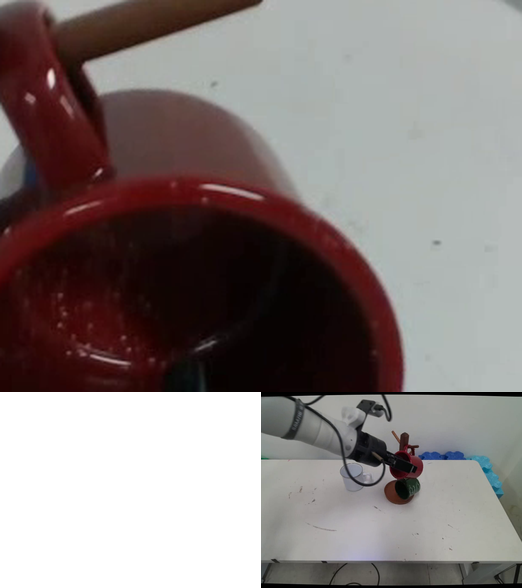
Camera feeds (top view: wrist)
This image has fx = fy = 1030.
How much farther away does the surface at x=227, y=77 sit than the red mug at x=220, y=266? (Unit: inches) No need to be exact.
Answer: Roughly 12 inches.
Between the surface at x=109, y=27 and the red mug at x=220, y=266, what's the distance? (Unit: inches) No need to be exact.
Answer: Roughly 4 inches.
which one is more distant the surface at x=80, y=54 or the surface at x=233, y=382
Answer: The surface at x=233, y=382.
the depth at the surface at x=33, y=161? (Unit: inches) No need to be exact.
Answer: Roughly 8 inches.
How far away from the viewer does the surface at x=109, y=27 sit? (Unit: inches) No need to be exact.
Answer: Roughly 8 inches.
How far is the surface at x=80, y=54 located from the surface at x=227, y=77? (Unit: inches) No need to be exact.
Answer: Roughly 16 inches.
